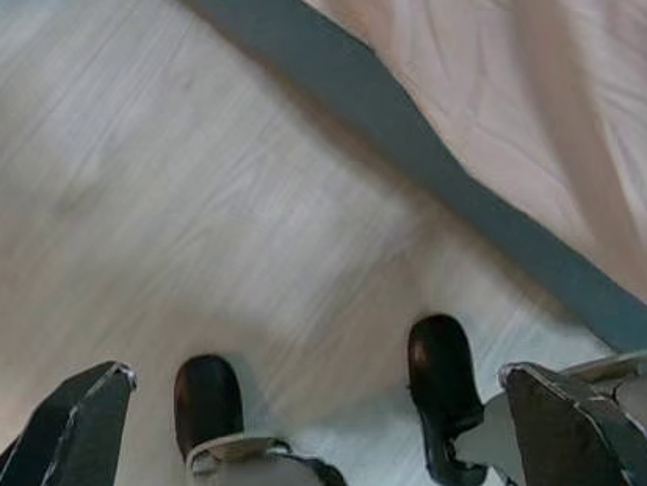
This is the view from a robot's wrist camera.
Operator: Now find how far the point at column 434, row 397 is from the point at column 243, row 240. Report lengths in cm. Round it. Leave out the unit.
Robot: 25
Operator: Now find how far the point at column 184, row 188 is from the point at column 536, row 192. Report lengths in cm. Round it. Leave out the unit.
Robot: 37
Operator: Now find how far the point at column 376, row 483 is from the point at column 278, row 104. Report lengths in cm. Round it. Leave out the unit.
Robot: 42
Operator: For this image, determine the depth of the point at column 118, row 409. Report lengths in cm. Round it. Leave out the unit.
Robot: 10
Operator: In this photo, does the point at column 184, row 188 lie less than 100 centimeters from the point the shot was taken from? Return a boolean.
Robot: true
